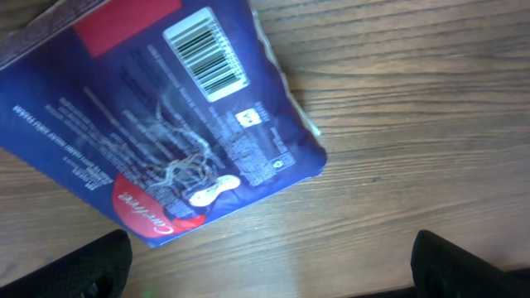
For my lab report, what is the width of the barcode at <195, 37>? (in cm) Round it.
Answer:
About 2 centimetres.
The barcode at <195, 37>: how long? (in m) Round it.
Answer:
Roughly 0.03 metres at its longest.
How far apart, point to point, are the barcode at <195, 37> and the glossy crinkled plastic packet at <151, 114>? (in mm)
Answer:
Just about 37 millimetres.
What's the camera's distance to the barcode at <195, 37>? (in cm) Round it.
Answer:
10 centimetres or so.
